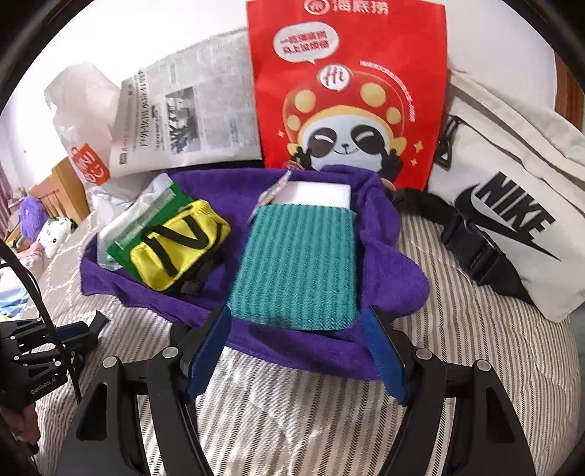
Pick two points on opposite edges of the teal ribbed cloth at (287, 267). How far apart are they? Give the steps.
Real span ≈ 8.3 cm
Edges: (240, 267), (355, 267)
Span in the image = 355 - 240 = 115 px
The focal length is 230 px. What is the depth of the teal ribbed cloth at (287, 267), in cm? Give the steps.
Depth = focal length × real span / span in the image = 230 × 8.3 / 115 = 16.6 cm
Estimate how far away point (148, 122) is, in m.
0.27
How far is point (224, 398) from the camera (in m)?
0.13
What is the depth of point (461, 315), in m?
0.16
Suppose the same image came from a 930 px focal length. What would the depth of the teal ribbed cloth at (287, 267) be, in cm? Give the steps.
Depth = focal length × real span / span in the image = 930 × 8.3 / 115 = 67.1 cm
